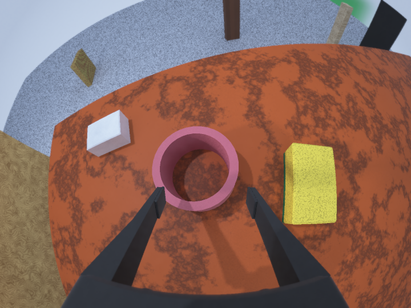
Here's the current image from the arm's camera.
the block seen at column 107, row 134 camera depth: 22.3 cm
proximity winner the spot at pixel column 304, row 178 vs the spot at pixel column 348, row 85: The spot at pixel column 304, row 178
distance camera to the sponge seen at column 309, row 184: 16.3 cm
